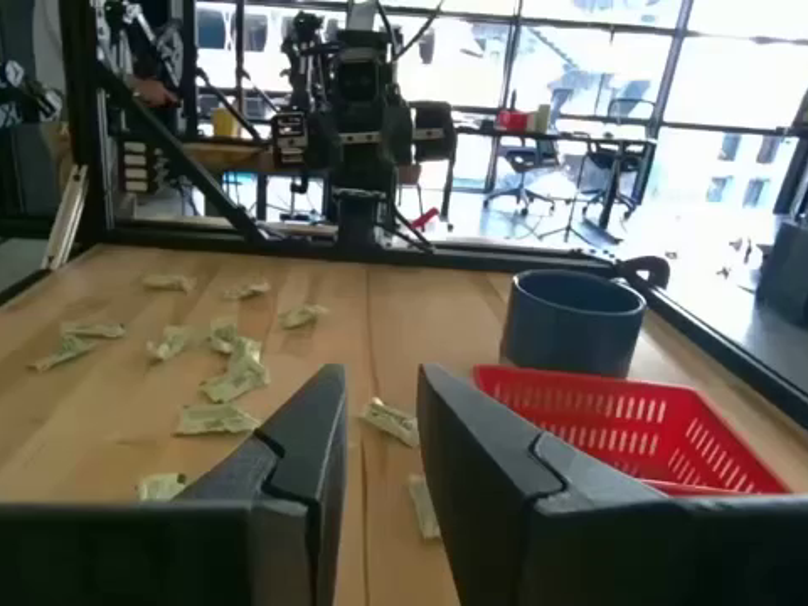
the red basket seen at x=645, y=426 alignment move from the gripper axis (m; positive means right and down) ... [0.198, 0.157]
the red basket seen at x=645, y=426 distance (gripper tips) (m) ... 0.338
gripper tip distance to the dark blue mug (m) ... 0.345
